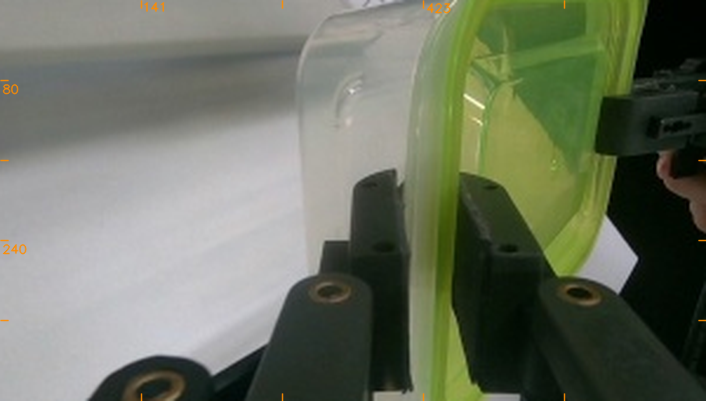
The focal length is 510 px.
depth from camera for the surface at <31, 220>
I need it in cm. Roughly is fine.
The camera is 20 cm from the surface at <31, 220>.
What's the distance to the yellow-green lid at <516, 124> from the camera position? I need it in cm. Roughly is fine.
The camera is 19 cm from the yellow-green lid at <516, 124>.
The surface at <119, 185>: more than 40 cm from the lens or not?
no
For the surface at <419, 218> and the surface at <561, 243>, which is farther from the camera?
The surface at <561, 243> is farther.
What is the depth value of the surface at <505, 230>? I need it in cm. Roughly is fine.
9 cm from the camera.
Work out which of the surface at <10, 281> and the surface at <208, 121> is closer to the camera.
Should be the surface at <10, 281>.
